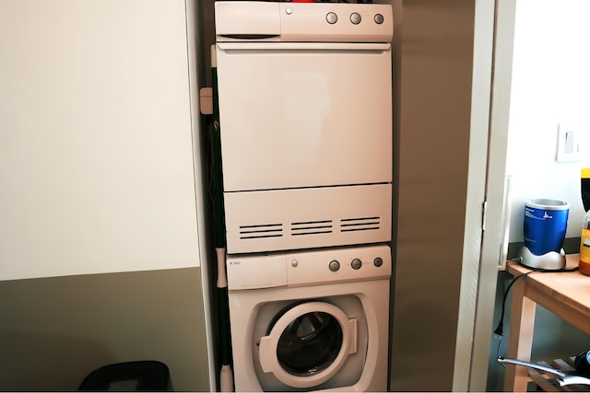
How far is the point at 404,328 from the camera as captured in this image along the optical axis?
60.3 inches

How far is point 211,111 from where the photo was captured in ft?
4.85

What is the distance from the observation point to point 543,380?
129cm

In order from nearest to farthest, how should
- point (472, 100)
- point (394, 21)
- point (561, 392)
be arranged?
point (472, 100) < point (561, 392) < point (394, 21)

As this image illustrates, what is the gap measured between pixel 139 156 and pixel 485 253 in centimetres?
110

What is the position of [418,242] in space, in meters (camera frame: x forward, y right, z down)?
(1.36, 0.45, 0.17)

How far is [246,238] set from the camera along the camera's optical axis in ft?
4.81

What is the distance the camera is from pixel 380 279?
158 cm

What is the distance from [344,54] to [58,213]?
1.14 m

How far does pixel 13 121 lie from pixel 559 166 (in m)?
1.89

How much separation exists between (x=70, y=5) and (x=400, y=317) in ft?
5.28

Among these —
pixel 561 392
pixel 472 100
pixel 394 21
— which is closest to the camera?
pixel 472 100

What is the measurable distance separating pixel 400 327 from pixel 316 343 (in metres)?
0.40

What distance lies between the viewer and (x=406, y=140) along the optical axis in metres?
1.43

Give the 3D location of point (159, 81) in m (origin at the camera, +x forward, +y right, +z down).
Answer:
(1.16, -0.42, -0.36)

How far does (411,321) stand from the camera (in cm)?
146

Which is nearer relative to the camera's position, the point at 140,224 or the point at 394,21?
the point at 140,224

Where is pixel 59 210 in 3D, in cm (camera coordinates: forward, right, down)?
(119, -75, 4)

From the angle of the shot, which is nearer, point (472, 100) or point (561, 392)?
point (472, 100)

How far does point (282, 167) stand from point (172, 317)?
67cm

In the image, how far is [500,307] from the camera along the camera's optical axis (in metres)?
1.47

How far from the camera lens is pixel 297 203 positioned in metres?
1.47
